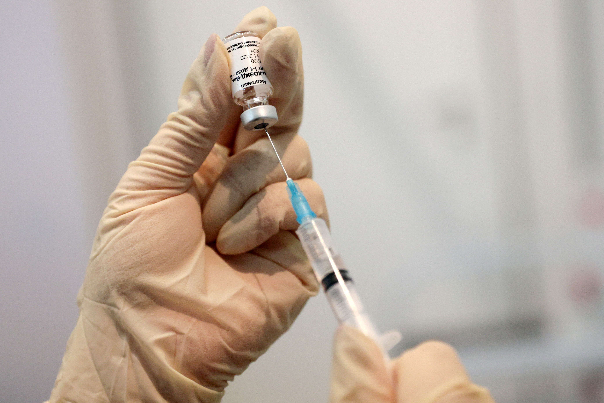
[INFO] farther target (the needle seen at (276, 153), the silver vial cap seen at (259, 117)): needle
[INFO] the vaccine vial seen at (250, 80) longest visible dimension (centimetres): 4
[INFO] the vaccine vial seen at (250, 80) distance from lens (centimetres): 15
